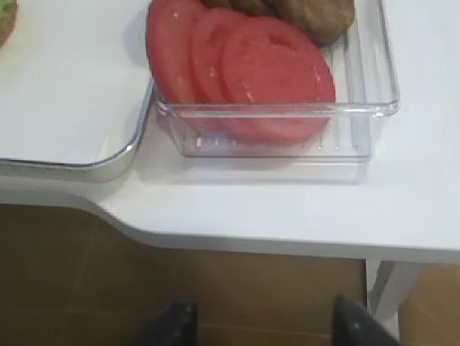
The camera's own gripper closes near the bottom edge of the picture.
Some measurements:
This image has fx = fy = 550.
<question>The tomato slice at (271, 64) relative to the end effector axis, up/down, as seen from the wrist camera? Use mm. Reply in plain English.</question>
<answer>Seen from the wrist camera, the tomato slice at (271, 64) sits off the gripper axis vertically, at 37 millimetres up.</answer>
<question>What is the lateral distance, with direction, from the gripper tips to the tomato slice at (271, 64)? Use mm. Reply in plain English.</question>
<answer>The left-right offset of the tomato slice at (271, 64) with respect to the end effector is 5 millimetres to the right.</answer>
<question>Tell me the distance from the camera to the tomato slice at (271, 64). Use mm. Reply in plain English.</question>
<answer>From where the picture was taken, the tomato slice at (271, 64) is about 336 millimetres away.</answer>
